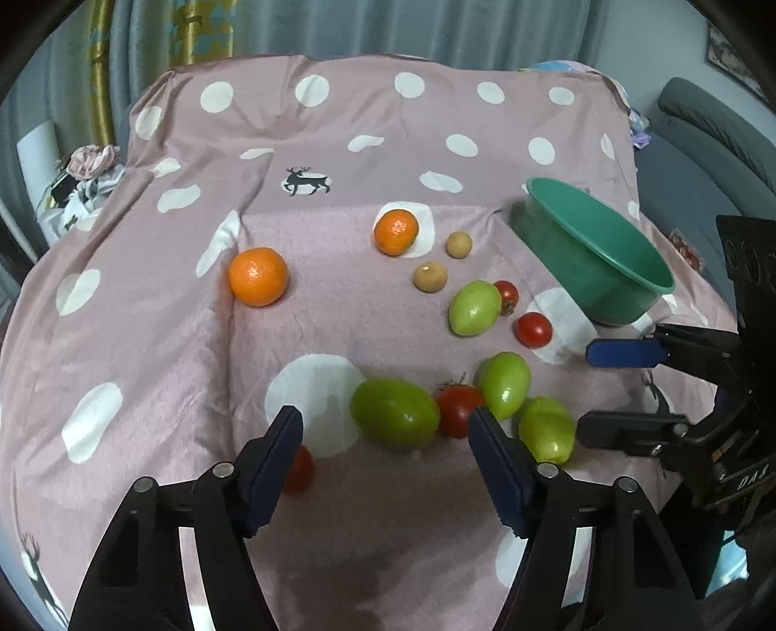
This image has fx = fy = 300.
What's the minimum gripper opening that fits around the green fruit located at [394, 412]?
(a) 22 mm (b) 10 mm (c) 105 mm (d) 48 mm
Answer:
d
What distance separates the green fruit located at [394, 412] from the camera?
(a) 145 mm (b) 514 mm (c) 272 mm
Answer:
a
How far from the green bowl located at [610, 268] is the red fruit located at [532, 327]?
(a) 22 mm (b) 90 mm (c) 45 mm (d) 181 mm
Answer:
b
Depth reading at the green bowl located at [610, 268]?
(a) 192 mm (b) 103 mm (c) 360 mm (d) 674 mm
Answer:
a
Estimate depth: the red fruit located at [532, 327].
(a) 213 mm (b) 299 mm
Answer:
a
